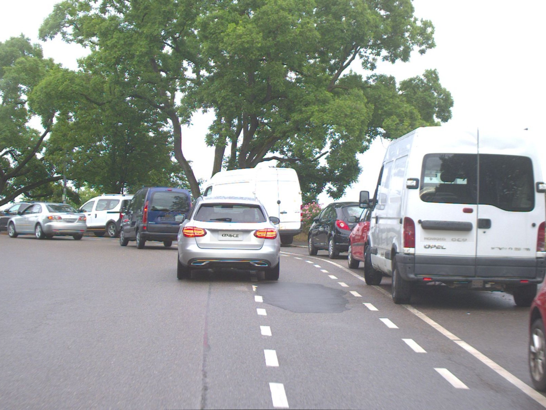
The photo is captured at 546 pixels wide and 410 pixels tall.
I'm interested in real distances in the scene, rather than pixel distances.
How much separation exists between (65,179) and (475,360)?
58668mm

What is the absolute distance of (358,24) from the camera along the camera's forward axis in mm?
44444

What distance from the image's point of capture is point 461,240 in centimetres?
1554

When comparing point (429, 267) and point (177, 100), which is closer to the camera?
point (429, 267)

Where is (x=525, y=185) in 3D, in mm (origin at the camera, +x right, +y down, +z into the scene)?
(3463, -264, 16113)

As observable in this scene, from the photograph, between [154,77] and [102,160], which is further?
[102,160]

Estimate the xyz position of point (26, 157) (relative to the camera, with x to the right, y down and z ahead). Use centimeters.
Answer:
(-1446, -277, 6849)

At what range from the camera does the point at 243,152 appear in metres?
54.9

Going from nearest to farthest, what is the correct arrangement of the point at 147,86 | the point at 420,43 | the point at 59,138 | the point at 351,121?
the point at 351,121, the point at 420,43, the point at 147,86, the point at 59,138

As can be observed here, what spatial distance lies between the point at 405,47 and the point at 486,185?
34.3 metres

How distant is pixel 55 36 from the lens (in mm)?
52152

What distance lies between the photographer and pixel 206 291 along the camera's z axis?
17.6 meters

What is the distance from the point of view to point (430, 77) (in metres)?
50.2

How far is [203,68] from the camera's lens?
4691cm

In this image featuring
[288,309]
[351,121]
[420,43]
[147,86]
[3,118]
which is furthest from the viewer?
[3,118]

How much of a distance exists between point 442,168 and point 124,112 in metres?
42.0

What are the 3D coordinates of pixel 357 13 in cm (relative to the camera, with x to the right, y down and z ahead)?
(321, -723, 4460)

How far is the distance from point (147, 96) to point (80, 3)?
6039 mm

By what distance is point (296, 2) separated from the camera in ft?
141

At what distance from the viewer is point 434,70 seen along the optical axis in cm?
5009

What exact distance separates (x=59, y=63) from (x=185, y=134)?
1227 cm

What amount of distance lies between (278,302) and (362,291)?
2500 mm

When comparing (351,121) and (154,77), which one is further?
(154,77)
